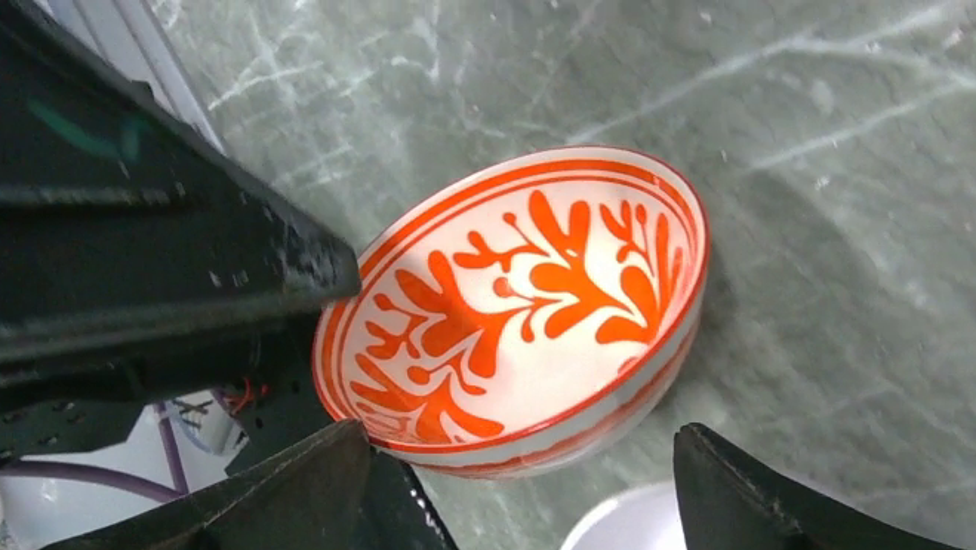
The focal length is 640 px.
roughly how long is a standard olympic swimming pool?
it's 50 metres long.
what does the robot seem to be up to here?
picking up or moving a bowl
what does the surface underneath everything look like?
it's greyish green with pale, marble-like veins running across it.
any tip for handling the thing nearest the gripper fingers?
hold it gently by the rim, since it could chip or tip over.
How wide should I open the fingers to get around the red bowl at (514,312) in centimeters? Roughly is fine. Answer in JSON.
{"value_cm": 11}
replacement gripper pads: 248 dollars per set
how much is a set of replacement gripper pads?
248 dollars
